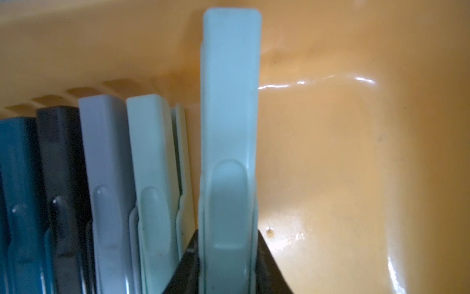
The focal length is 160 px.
TCP aim correction toward the mint green pruning plier at [230, 127] (cm):
right 0.0; up 6.5
the mint green pruning plier at [230, 127] distance to camera (cm):
6.2
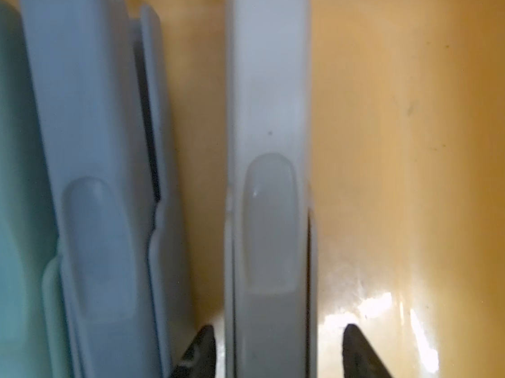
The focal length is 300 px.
TCP aim correction toward the whitish pliers at [268, 114] (cm):
left 0.4; up 6.6
the whitish pliers at [268, 114] distance to camera (cm):
7.2
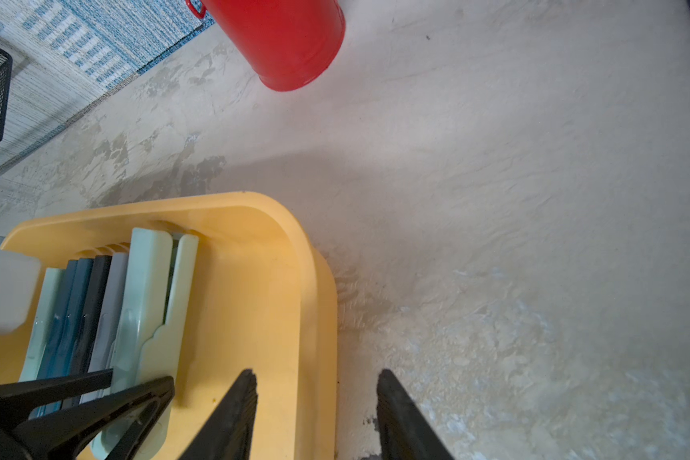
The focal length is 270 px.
the mint green pruning plier at [170, 331] distance to camera (cm):
19.8
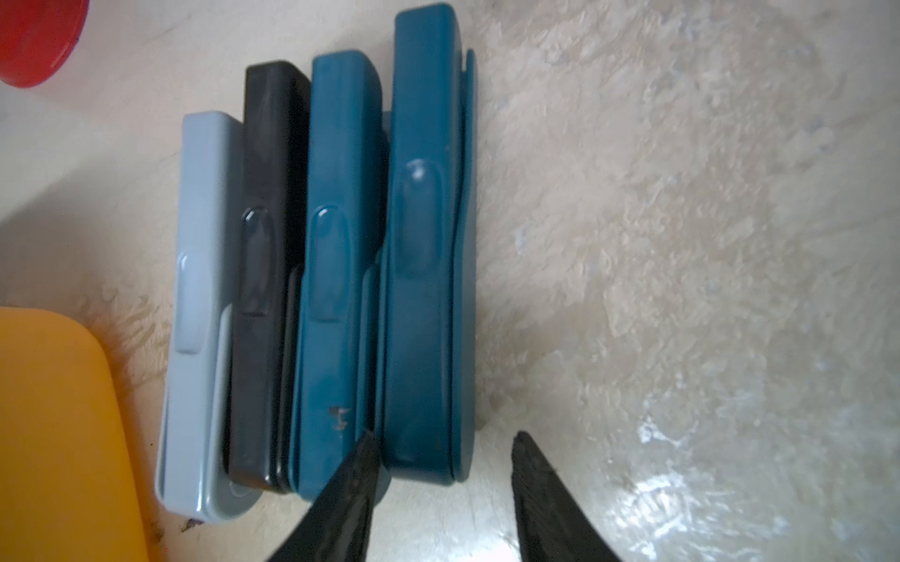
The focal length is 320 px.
the outer teal pliers at [423, 243] distance to camera (cm):
9.6
